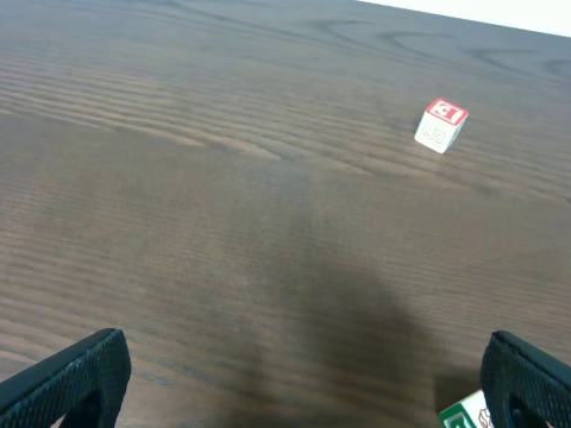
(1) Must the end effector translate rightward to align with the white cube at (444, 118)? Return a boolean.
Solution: True
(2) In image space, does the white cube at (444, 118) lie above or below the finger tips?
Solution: Above
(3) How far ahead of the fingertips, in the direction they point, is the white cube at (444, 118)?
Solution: About 25.5 centimeters
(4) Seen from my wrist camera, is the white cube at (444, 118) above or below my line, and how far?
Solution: Up: 0.3 centimeters
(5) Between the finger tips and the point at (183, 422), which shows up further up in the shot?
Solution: The finger tips
